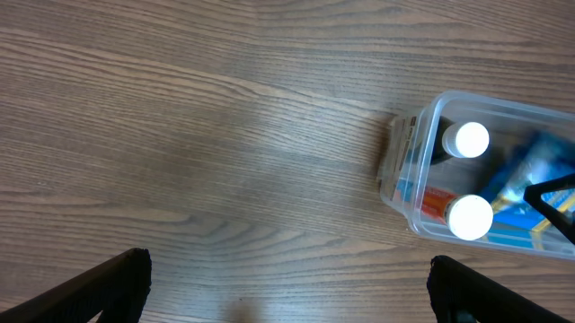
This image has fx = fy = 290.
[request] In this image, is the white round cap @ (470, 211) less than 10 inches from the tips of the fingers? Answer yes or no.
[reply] yes
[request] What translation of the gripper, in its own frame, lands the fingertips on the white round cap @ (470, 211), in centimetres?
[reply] right by 13.5 centimetres, down by 5.5 centimetres and forward by 10.7 centimetres
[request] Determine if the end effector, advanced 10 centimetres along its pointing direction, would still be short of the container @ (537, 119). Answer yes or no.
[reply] yes
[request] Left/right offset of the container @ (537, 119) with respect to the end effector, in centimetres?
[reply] right by 24.0 centimetres
